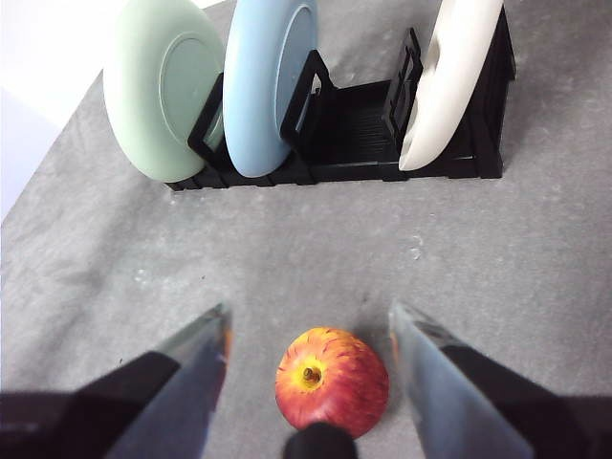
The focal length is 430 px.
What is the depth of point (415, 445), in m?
0.283
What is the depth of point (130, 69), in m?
0.377
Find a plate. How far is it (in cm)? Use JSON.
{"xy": [164, 59], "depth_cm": 40.8}
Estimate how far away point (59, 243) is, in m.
0.633
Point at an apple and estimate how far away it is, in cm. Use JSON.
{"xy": [332, 380], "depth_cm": 26.2}
